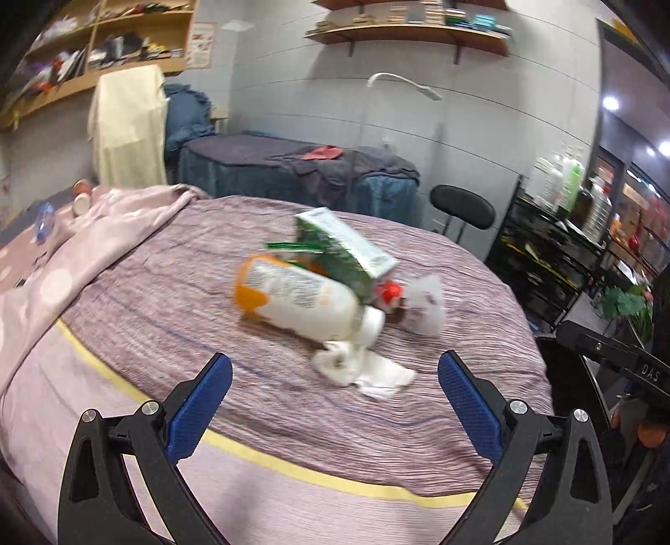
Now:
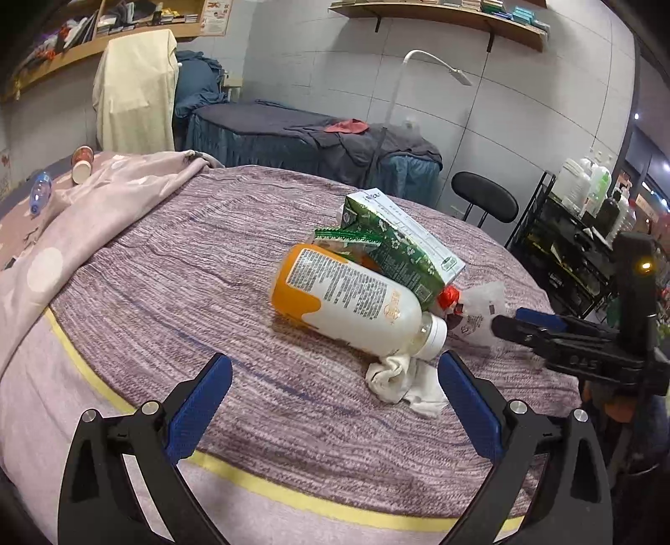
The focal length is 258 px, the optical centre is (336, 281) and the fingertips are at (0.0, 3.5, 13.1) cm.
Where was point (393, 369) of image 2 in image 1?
[332, 351]
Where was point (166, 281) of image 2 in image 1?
[158, 294]
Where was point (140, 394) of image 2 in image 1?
[134, 371]
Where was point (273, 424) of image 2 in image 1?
[231, 393]
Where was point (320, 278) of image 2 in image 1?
[268, 279]
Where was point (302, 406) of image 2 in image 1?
[256, 380]
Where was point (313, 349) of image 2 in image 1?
[268, 338]
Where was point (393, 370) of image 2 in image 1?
[332, 352]
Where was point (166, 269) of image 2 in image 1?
[159, 284]
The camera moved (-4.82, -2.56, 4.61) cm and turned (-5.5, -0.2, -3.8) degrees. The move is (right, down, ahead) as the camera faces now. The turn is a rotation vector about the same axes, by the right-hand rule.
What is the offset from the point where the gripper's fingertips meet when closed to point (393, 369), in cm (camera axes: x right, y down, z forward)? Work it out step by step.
Match in image 1: (332, 351)
Lens distortion: small
Without the rotation = (332, 351) rotated by (5.5, 0.2, 3.8) degrees = (329, 325)
Parallax in x = 329 - 393 = -64 px
Pixels from centre = 329 - 336 = -7 px
Depth = (focal length × move right - pixels from centre × move ahead) / parallax = (258 × (-4.82) - (-7) × 4.61) / (-64) = (-1243.56 - (-32.27)) / (-64) = -1211.29 / (-64) = 18.9 cm
Right of the camera ≈ 4.4 cm
Down from the camera ≈ 6.8 cm
From the fingertips = (right, down, depth) - fingertips = (4.4, 6.8, 18.9) - (0.0, 3.5, 13.1) = (4.4, 3.3, 5.8) cm
Would closing now pinch that exact spot? no
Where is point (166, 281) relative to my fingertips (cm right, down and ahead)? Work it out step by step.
Match in image 1: (158, 294)
Lens distortion: significant, but it mostly cancels in the depth
Without the rotation = (158, 294) rotated by (5.5, 0.2, 3.8) degrees = (159, 257)
Parallax in y = 257 - 281 = -24 px
Pixels from centre = 257 - 281 = -24 px
Depth = (focal length × move down - pixels from centre × move ahead) / parallax = (258 × (-2.56) - (-24) × 4.61) / (-24) = (-660.48 - (-110.64)) / (-24) = -549.84 / (-24) = 22.9 cm
Right of the camera ≈ -17.9 cm
Down from the camera ≈ 0.0 cm
From the fingertips = (right, down, depth) - fingertips = (-17.9, 0.0, 22.9) - (0.0, 3.5, 13.1) = (-17.9, -3.5, 9.8) cm
Would closing now pinch that exact spot? no
